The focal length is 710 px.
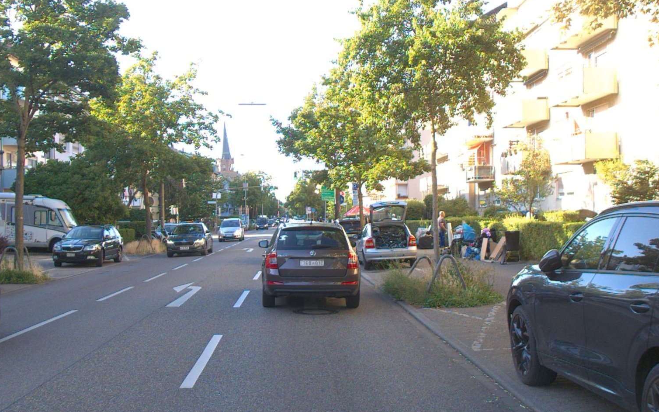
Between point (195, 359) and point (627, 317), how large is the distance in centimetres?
470

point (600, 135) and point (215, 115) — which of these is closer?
point (600, 135)

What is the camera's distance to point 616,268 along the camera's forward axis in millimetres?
4922

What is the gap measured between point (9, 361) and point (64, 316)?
387 cm

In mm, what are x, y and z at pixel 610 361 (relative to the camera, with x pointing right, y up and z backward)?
(1853, -980, -4716)

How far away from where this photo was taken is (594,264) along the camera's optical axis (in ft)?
18.4

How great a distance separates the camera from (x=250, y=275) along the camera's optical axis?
1989 centimetres

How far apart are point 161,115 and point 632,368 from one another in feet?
107

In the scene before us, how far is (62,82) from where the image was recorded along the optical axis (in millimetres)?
18198

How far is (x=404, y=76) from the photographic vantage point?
50.1 ft

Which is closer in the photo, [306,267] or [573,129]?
[306,267]

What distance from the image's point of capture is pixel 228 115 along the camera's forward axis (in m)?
35.4

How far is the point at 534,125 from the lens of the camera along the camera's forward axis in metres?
42.4

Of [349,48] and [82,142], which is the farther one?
[82,142]

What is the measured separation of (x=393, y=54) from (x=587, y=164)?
24287 millimetres

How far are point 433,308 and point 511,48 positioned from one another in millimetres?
5493

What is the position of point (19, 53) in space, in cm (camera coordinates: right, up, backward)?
(-743, 349, -1670)

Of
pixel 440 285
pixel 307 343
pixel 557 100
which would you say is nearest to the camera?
pixel 307 343

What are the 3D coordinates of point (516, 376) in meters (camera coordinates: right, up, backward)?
(1.83, -1.59, -6.96)

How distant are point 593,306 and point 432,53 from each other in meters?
8.86

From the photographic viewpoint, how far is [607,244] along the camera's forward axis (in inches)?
206

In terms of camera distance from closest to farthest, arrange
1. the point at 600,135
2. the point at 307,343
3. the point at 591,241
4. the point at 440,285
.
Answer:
the point at 591,241 < the point at 307,343 < the point at 440,285 < the point at 600,135

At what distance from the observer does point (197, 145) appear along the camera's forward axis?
38.5m
